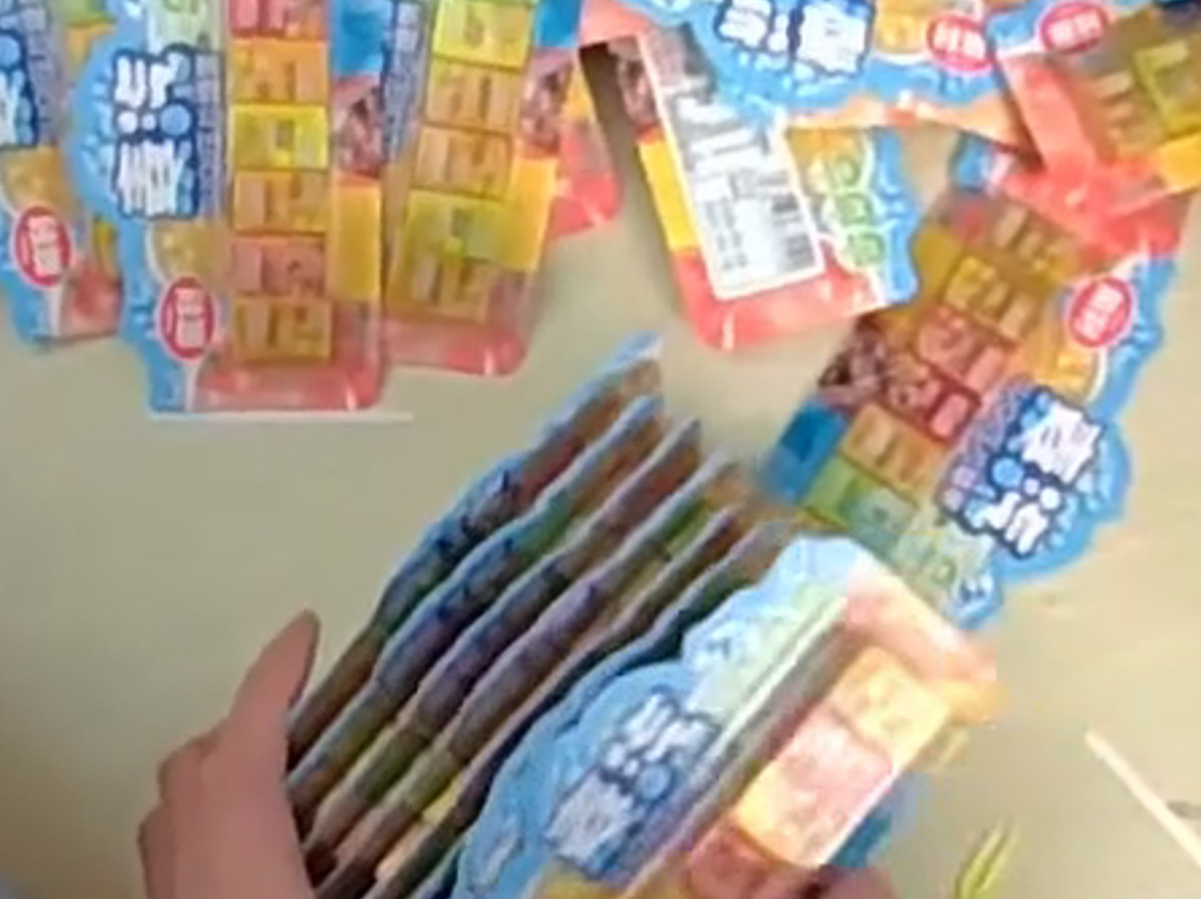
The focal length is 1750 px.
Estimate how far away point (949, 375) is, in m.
0.458
